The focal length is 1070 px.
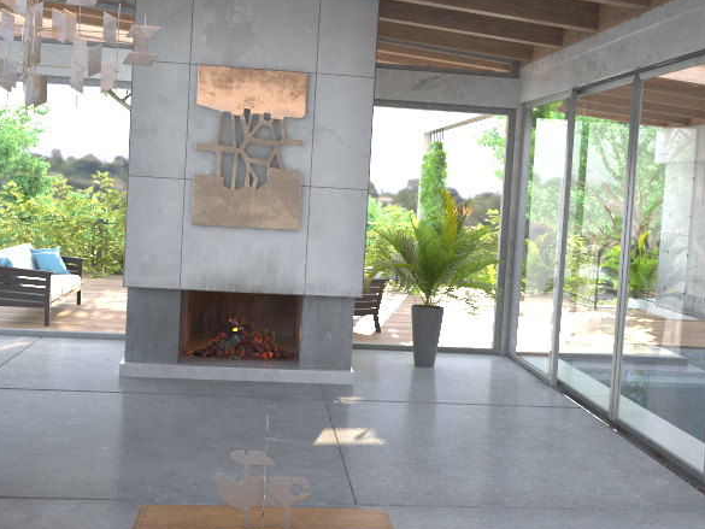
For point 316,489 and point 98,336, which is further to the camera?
point 98,336

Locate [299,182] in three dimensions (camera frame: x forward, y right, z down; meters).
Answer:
(9.19, -0.45, -0.70)

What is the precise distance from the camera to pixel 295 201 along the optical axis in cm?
920

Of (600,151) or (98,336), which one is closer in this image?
(600,151)

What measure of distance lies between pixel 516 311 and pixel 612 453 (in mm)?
4109

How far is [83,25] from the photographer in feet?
36.3

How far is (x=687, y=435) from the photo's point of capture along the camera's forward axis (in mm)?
6925

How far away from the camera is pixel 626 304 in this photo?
821 cm

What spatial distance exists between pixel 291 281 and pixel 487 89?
3531 millimetres

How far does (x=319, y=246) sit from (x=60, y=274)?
337 cm

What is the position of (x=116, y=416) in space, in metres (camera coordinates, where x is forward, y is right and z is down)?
(7.69, -1.68, 1.08)

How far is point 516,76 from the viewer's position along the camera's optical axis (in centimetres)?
1144

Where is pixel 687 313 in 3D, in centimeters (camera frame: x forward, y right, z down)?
(702, 223, 33)

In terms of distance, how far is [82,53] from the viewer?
364 cm

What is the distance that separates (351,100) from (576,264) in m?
2.49

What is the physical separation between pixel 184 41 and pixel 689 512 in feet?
18.3

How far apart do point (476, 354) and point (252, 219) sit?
3505 millimetres

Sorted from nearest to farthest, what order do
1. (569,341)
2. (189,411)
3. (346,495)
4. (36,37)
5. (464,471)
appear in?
(36,37)
(346,495)
(464,471)
(189,411)
(569,341)

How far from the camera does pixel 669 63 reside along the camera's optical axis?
7.45 meters

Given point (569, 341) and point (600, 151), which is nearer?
point (600, 151)

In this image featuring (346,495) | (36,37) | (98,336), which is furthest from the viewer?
(98,336)

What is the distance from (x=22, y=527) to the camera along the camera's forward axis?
5.21m

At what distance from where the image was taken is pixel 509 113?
451 inches
